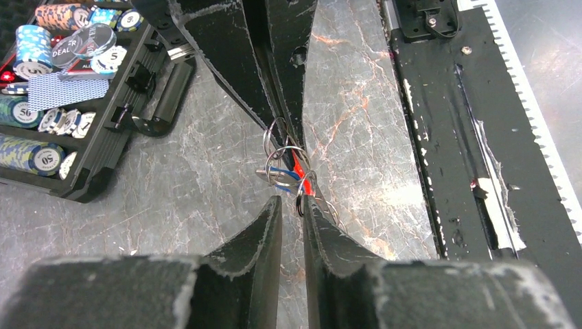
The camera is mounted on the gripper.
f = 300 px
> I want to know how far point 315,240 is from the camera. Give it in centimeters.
The depth is 9.1 cm.
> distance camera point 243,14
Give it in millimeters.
Roughly 102 mm.
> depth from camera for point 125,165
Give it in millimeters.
I'd say 386 mm.
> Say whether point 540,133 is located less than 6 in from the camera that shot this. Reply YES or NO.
NO
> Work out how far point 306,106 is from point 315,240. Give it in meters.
Just about 0.292 m.
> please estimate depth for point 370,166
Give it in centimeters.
Around 32.7 cm.
